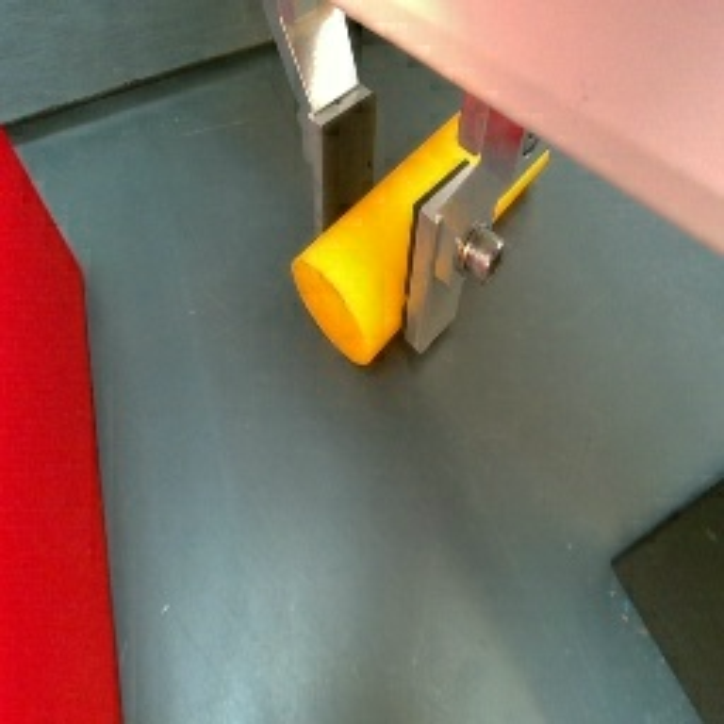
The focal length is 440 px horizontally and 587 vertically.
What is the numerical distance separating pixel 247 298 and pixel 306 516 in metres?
0.062

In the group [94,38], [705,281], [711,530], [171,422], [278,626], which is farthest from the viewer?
[94,38]

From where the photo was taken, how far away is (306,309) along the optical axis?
15.3cm

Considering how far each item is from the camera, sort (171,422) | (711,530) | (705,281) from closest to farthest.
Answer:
1. (711,530)
2. (171,422)
3. (705,281)

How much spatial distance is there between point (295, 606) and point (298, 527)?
15 mm

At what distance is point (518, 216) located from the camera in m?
0.171

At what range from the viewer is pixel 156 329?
0.147 m

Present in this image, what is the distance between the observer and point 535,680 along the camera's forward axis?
0.343 feet

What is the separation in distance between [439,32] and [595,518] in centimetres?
10.3

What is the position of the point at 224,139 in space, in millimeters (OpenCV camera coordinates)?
(-55, -72, 189)

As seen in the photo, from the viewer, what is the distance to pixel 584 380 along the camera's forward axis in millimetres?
140

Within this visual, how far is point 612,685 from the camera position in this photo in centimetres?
10.4

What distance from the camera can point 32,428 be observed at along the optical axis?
9.5 centimetres

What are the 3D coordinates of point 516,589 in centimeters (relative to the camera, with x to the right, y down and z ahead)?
(4.2, 4.3, 11.3)

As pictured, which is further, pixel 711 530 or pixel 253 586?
pixel 253 586

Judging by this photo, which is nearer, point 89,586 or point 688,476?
point 89,586

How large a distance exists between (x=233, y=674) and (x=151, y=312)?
0.299 feet

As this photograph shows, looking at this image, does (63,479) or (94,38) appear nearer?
(63,479)

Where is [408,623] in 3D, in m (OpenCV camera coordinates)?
(0.014, 0.048, 0.110)

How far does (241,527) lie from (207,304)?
6.1 centimetres

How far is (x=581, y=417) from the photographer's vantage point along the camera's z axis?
5.29 inches

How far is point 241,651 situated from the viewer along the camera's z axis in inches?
4.20

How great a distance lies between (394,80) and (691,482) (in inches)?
6.68
